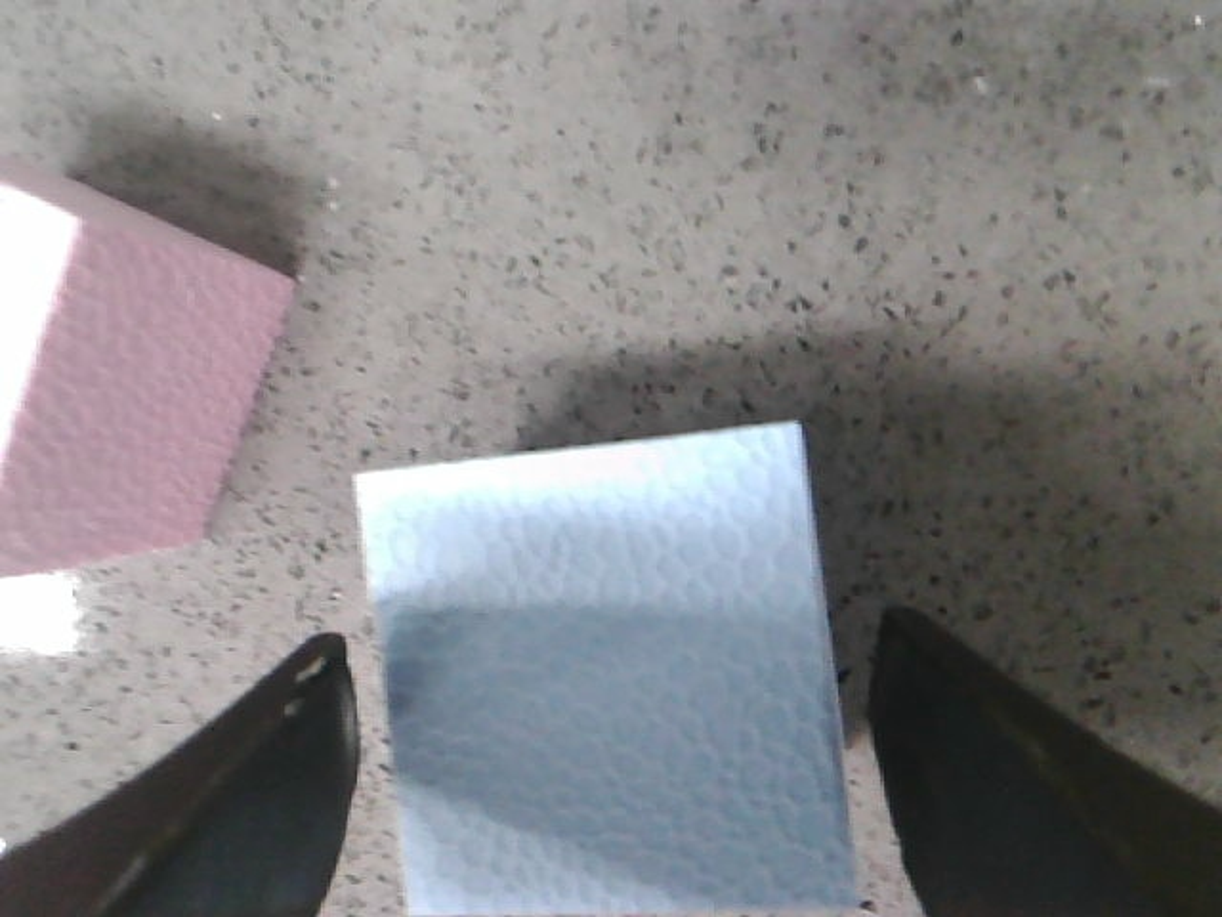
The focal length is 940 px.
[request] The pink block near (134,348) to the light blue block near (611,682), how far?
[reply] 3.9 inches
